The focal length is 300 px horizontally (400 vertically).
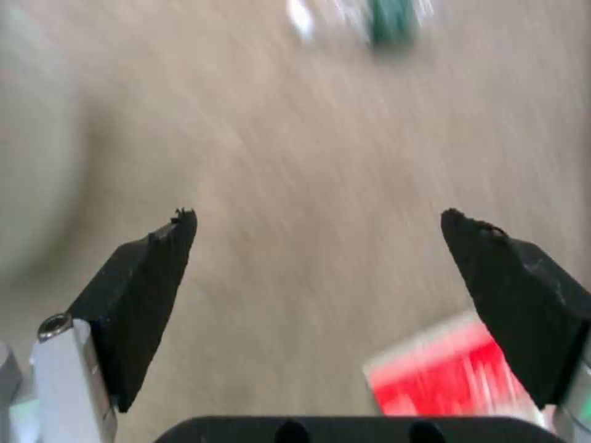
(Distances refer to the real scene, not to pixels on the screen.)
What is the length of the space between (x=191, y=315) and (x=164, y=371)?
0.05m

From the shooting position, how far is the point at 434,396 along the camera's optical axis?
0.31 m

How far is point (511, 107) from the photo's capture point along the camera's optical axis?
1.494 feet

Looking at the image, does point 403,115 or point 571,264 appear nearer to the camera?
point 571,264

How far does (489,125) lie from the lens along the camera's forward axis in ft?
1.46

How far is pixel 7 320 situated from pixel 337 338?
364 mm

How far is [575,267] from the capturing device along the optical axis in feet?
1.17

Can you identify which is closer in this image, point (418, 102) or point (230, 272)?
point (230, 272)

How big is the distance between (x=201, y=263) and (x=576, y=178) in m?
0.51

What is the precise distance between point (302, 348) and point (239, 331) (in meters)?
0.07

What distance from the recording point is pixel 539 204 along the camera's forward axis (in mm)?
391

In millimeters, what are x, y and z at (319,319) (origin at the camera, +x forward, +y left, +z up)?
(346, -26, -84)

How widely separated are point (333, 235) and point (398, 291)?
93 mm

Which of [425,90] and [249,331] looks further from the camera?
[425,90]

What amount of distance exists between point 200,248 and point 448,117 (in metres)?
0.39

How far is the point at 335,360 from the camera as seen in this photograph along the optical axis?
32.8 cm

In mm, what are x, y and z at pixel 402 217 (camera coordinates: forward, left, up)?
(394, -139, 5)

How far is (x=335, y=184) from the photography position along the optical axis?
415 mm

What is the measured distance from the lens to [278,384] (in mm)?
320

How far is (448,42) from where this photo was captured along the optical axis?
1.689ft

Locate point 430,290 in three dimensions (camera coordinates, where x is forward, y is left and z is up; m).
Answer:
(0.354, -0.157, -0.060)
